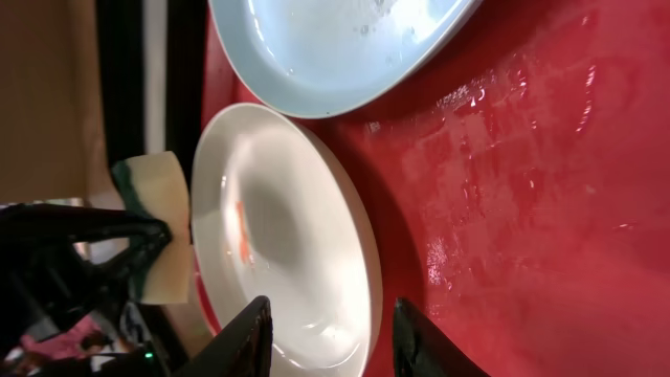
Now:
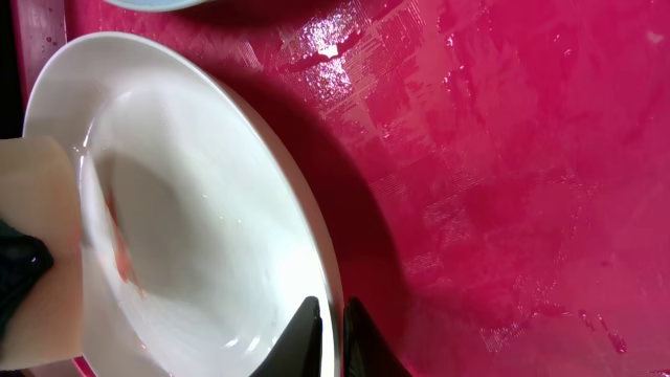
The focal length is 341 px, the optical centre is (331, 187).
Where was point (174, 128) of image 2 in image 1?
[291, 174]
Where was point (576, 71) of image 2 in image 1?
[542, 199]
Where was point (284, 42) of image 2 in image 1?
[365, 137]
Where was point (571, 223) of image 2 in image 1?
[535, 295]
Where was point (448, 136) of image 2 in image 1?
[461, 221]
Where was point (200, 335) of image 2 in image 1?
[291, 313]
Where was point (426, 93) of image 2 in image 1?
[450, 190]
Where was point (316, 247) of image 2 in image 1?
[369, 275]
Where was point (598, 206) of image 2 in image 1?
[552, 288]
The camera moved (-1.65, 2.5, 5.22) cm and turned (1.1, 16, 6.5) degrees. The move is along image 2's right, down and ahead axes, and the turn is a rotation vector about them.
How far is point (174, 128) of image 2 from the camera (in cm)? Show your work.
Same point in image 1: (291, 174)
Lens distortion: small
Corrected for the turn = (291, 174) rotated by (-1.1, -16, -6.5) degrees = (188, 191)
Parallax in y = 191 - 128 = 63 px
Pixels from centre = 191 - 187 = 4 px
Depth = (focal length * move down - pixels from centre * move ahead) / parallax = (341 * 2.5 - 4 * 5.22) / 63 = (852.5 - 20.88) / 63 = 831.62 / 63 = 13.2 cm
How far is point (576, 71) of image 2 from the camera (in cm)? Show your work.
Same point in image 1: (542, 199)
Lens distortion: small
Corrected for the turn = (542, 199) rotated by (-1.1, -16, -6.5) degrees = (428, 188)
Parallax in x = 428 - 576 = -148 px
Pixels from centre = 428 - 331 = 97 px
Depth = (focal length * move right - pixels from centre * move ahead) / parallax = (341 * (-1.65) - 97 * 5.22) / (-148) = (-562.65 - 506.34) / (-148) = -1068.99 / (-148) = 7.2 cm
